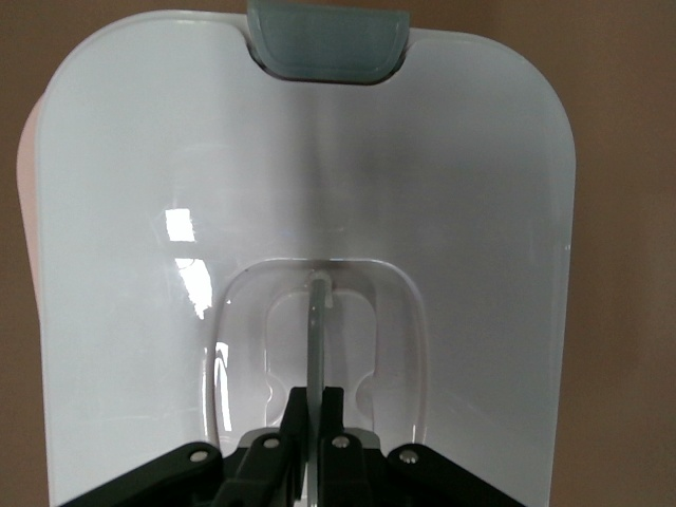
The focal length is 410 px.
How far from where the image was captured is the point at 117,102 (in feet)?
0.555

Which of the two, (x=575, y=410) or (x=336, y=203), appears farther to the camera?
(x=575, y=410)

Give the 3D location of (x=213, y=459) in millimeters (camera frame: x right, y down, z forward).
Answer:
(-34, 54, 108)

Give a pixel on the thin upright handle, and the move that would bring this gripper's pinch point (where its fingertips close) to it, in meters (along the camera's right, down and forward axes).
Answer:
(315, 327), offset (-0.001, -0.033, 0.007)

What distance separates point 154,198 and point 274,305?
72 millimetres

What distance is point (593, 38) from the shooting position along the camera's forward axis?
32.2 cm

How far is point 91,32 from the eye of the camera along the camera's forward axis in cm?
29.7

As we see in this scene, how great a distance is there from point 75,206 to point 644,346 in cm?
43.9

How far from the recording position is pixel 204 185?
0.598 ft

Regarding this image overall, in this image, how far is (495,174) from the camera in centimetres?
18.9

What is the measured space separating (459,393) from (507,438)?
33 millimetres

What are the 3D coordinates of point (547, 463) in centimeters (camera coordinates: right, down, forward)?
(10.4, 10.3, 20.4)

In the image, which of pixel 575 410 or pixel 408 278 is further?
pixel 575 410

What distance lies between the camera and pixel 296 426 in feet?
0.430

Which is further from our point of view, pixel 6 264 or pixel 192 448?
pixel 6 264

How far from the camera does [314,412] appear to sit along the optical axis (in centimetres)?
14.8

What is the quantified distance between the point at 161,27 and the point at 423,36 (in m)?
0.108

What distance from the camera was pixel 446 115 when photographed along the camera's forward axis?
0.595ft
